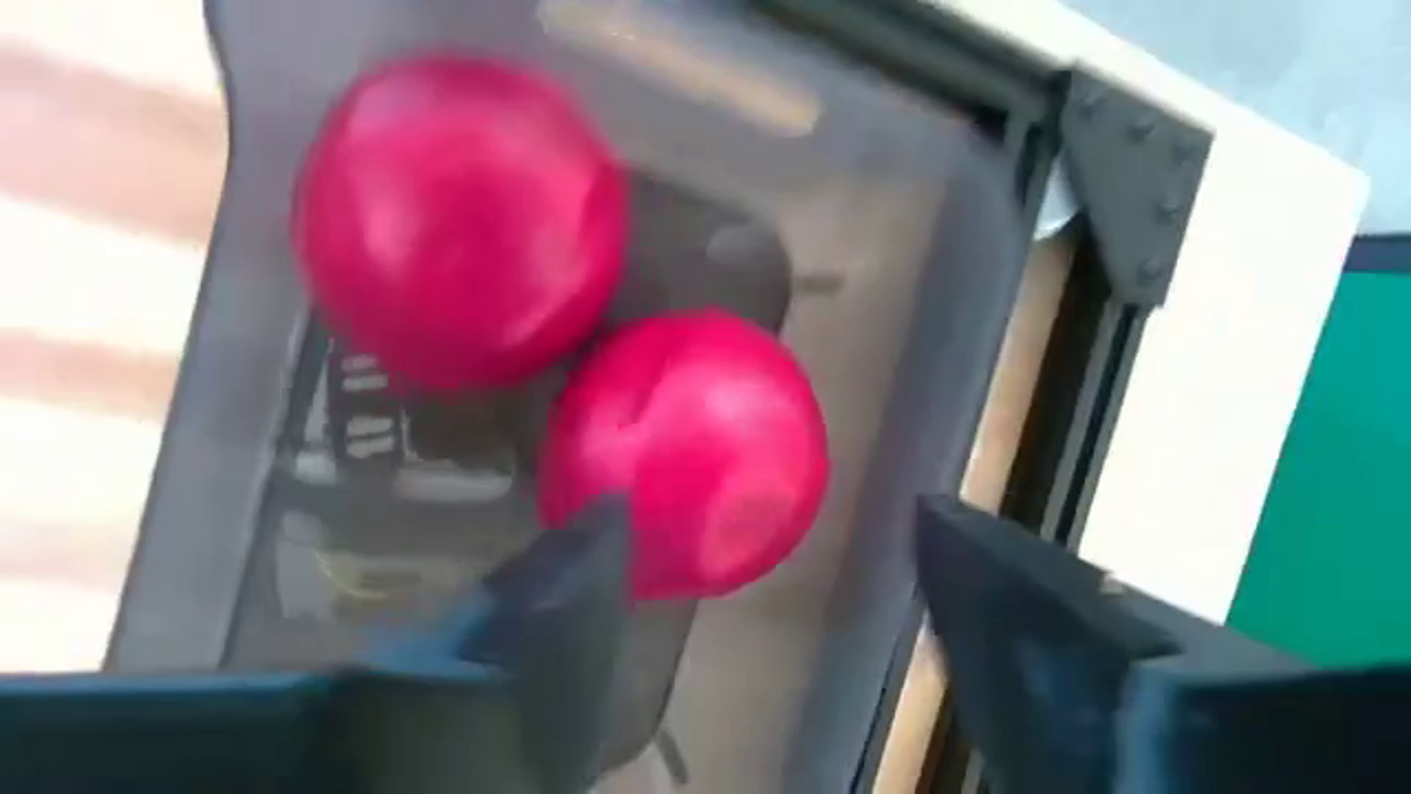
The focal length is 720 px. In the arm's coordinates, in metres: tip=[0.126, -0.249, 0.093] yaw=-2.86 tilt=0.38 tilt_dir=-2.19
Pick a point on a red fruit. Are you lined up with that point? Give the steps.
Red fruit: pixel (464, 188)
Spot straight below the gripper: (711, 465)
Error right in the picture: about -0.046 m
Error up in the picture: about 0.053 m
Picture right, in the arm's axes = (cos(yaw), sin(yaw)) = (cos(-2.86), sin(-2.86)) = (-0.961, -0.278)
Picture up, in the arm's axes = (-sin(yaw), cos(yaw)) = (0.278, -0.961)
Move = error right * picture right + error up * picture up = -0.046 * (-0.961, -0.278) + 0.053 * (0.278, -0.961) = (0.059, -0.038) m
Target = tip + move = (0.126, -0.249) + (0.059, -0.038) = (0.185, -0.287) m
Distance to move = sqrt(0.059^2 + (-0.038)^2) = 0.070 m
Lined up (within 0.02 m)? 0.070 >= 0.02, so no
